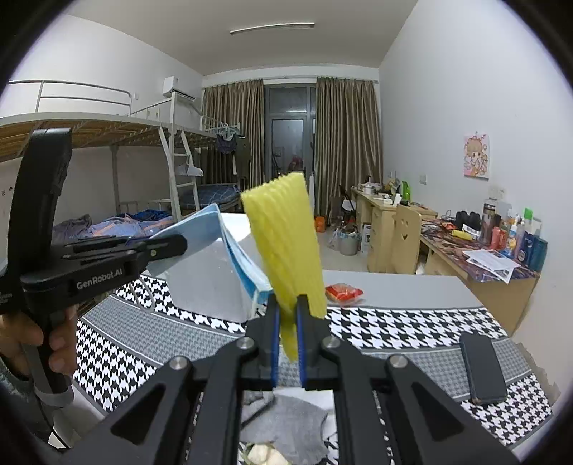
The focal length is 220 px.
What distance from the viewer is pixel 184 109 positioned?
120.06 inches

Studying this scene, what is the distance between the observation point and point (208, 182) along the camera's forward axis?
12.941 feet

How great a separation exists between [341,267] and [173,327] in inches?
83.25

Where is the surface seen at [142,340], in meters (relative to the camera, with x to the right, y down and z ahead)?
(-0.255, 0.171, 0.300)

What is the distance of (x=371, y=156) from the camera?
342.1cm

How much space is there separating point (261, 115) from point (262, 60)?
3.739 feet

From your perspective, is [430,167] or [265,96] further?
[265,96]

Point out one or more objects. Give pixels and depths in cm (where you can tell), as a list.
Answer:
- black-and-white houndstooth tablecloth (412, 326): 35.3 cm
- yellow foam-mesh fruit sleeve (287, 250)

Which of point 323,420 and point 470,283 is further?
point 470,283

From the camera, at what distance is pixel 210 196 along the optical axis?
3.301 metres

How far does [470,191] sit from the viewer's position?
111.2 centimetres

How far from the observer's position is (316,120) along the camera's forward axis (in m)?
3.373

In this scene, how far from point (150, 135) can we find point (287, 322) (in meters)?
2.591

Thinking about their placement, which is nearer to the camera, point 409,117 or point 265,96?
point 409,117

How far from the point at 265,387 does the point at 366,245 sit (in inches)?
106.62

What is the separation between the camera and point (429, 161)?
1.725m

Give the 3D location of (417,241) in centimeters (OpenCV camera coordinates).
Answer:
(65.4, -1.3, 96.8)

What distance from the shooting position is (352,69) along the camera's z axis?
2.938 metres
